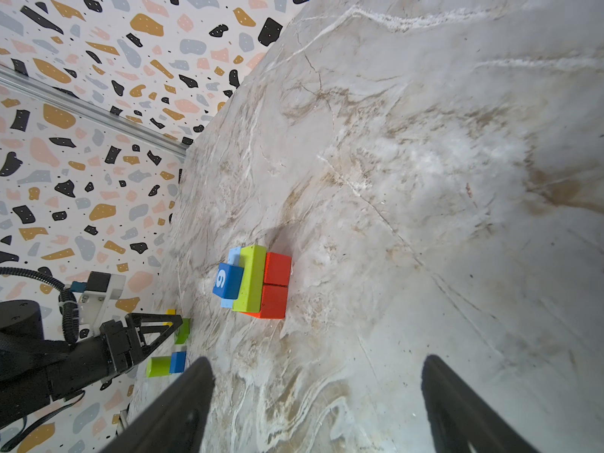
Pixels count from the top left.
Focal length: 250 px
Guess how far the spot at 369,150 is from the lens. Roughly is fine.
It's roughly 22 cm from the lens.
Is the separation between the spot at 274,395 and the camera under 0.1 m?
no
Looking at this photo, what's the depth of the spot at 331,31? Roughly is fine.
It's 32 cm away.
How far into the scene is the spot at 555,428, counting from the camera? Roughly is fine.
The depth is 10 cm.
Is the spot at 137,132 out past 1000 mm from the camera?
no
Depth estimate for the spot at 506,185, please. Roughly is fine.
Looks like 14 cm.
